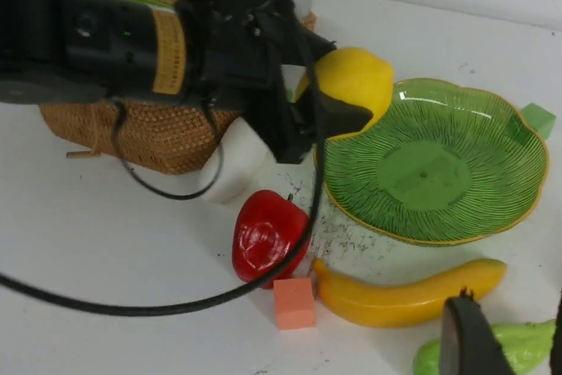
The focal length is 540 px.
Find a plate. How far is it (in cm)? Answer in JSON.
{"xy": [436, 175], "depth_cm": 62.4}
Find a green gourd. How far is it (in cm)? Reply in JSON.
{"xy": [524, 339], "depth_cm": 44.9}
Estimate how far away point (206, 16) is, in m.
0.32
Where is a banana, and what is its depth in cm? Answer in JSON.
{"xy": [404, 304], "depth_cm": 49.0}
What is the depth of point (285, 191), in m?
0.63
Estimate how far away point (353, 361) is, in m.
0.49
